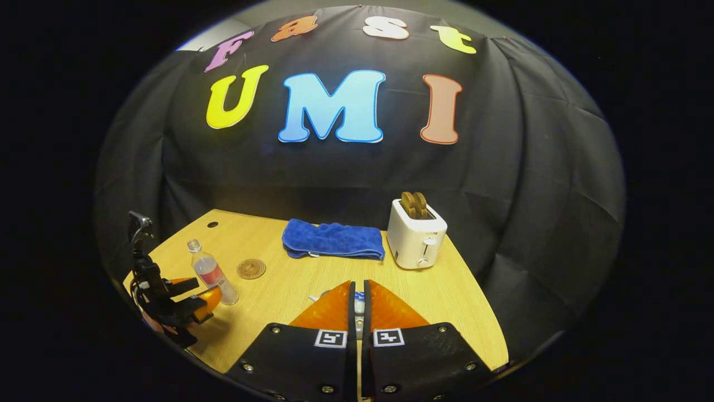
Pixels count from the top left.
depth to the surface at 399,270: 48.1 centimeters
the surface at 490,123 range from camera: 47.5 centimeters
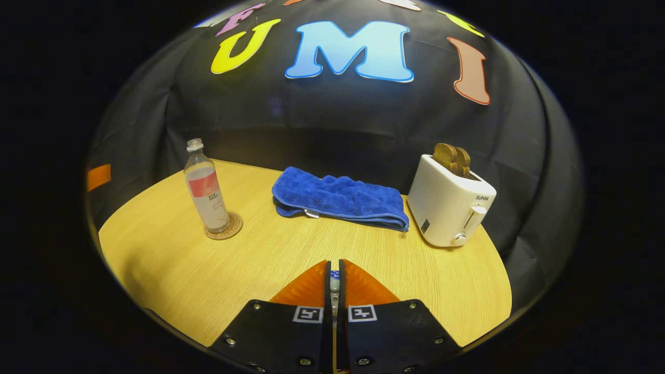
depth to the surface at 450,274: 21.3 centimeters
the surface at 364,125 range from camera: 41.8 centimeters
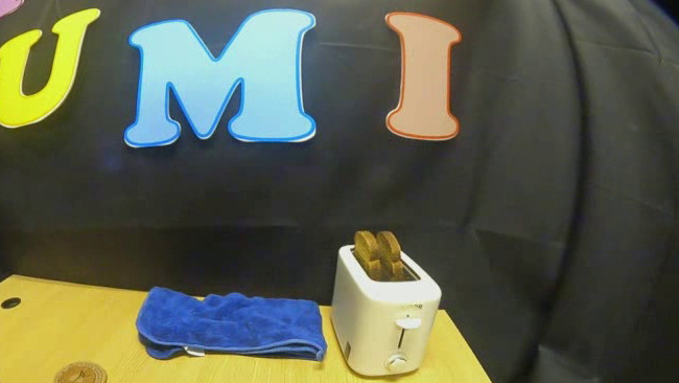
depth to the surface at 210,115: 57.1 centimeters
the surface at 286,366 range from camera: 44.7 centimeters
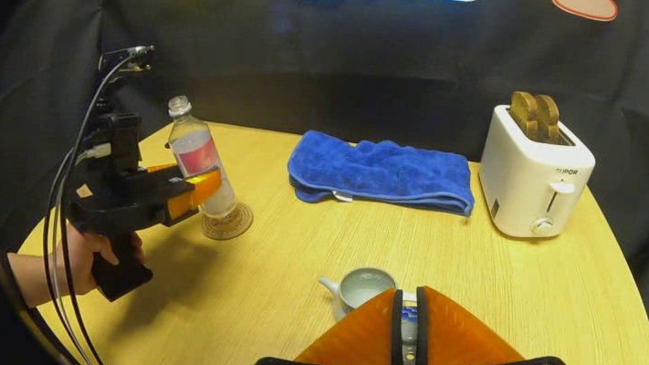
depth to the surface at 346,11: 47.1 centimeters
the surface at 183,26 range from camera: 60.5 centimeters
